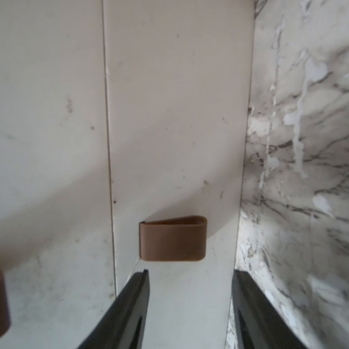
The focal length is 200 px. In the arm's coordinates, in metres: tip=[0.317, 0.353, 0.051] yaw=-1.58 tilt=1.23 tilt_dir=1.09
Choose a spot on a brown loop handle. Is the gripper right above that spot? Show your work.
Brown loop handle: pixel (173, 239)
Spot straight below the gripper: (185, 284)
Gap right in the picture: about -0.010 m
Gap up in the picture: about 0.018 m
Picture right, in the arm's axes = (cos(yaw), sin(yaw)) = (cos(-1.58), sin(-1.58)) = (-0.009, -1.000)
Picture up, in the arm's axes = (-sin(yaw), cos(yaw)) = (1.000, -0.009)
Move = gap right * picture right + gap up * picture up = -0.010 * (-0.009, -1.000) + 0.018 * (1.000, -0.009) = (0.018, 0.010) m
Goal = tip + move = (0.317, 0.353) + (0.018, 0.010) = (0.335, 0.363) m
Distance to move = sqrt(0.018^2 + 0.010^2) = 0.021 m
Lined up (within 0.02 m)? 0.021 >= 0.02, so no
